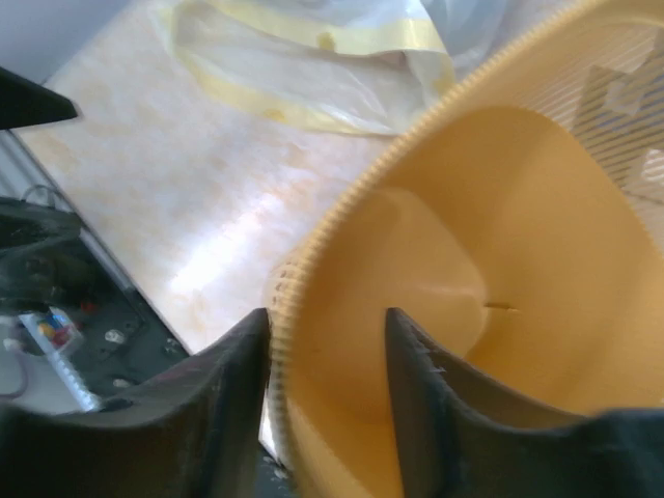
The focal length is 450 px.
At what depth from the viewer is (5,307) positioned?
1.414 feet

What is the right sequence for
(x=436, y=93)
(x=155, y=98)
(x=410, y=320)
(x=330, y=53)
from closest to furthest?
(x=410, y=320) → (x=436, y=93) → (x=330, y=53) → (x=155, y=98)

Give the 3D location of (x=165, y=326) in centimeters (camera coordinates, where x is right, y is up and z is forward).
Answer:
(-19.3, -9.0, 52.3)

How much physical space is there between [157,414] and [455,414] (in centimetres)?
4.3

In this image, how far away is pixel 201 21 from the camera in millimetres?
532

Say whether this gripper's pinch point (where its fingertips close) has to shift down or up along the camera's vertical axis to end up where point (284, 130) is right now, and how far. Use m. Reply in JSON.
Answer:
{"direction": "up", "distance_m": 0.162}

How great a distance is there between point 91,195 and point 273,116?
250mm

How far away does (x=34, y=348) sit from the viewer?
1.758 feet

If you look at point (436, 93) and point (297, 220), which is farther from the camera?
point (297, 220)

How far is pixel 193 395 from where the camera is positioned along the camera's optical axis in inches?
3.03

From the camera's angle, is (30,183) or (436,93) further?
(30,183)

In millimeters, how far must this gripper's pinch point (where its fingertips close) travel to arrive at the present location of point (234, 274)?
384

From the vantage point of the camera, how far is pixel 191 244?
532 mm

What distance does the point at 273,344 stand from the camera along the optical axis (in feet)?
0.406

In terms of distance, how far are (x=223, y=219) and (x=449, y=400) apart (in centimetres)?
48.2

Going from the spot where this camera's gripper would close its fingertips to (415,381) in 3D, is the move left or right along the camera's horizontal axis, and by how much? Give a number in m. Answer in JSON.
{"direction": "right", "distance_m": 0.018}

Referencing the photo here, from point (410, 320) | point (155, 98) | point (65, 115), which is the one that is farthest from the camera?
point (155, 98)

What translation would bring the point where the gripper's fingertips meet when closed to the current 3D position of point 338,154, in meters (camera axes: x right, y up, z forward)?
(0.010, 0.131, 0.369)

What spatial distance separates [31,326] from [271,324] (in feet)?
1.785

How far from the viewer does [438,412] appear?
0.071 meters

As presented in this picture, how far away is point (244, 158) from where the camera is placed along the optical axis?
0.537 meters

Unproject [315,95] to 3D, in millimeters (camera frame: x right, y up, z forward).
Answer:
(-18, 177, 520)

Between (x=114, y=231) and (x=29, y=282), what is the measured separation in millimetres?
140

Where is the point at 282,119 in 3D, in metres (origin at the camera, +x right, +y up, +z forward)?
(-0.058, 0.154, 0.537)

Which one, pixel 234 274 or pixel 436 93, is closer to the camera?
pixel 436 93

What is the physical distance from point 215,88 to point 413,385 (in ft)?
1.774

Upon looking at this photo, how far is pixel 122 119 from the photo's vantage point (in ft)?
1.882
